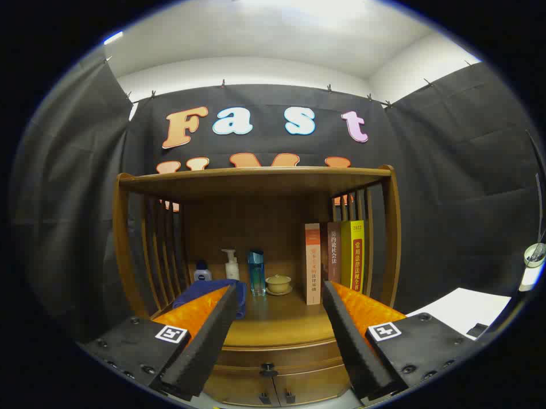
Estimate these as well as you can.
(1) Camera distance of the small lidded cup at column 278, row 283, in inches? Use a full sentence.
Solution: The camera depth at the small lidded cup at column 278, row 283 is 20.9 inches.
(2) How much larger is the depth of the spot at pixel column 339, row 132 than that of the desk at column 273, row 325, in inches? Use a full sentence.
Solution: The spot at pixel column 339, row 132 is farther from the camera than the desk at column 273, row 325 by 29.4 inches.
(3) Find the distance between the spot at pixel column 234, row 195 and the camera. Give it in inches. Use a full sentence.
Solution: From the lens, the spot at pixel column 234, row 195 is about 21.2 inches away.
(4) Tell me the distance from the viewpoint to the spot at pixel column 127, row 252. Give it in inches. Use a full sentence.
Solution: In camera coordinates, the spot at pixel column 127, row 252 has a depth of 10.7 inches.
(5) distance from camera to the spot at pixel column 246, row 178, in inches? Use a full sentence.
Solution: The z-distance from the camera to the spot at pixel column 246, row 178 is 13.5 inches.
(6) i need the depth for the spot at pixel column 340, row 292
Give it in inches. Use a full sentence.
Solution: From the viewpoint of this photo, the spot at pixel column 340, row 292 is 4.7 inches away.
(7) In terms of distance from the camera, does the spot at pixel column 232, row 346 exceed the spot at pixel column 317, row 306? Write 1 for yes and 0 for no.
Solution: 0
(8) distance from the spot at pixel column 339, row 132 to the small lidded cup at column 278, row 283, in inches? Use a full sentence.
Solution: A string stretched from the spot at pixel column 339, row 132 to the small lidded cup at column 278, row 283 would measure 43.0 inches.
